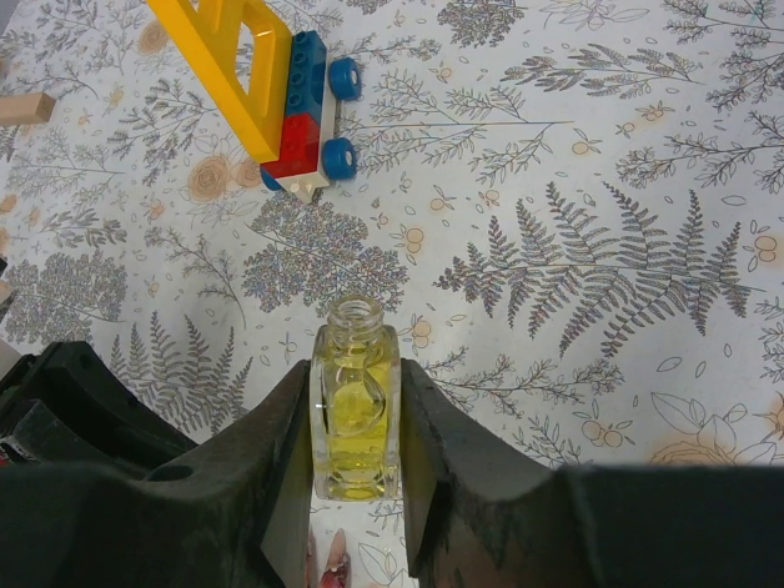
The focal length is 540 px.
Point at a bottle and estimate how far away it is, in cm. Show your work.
Pixel: (356, 343)
Edge pixels: (355, 295), (355, 499)
Size in pixels = 499 - 295 = 204 px
Actual size ≈ 5.2 cm
Distance = focal length × actual size / size in pixels = 540 × 5.2 / 204 = 13.8 cm
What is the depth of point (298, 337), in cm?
34.7
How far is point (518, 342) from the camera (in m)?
0.295
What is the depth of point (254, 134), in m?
0.312
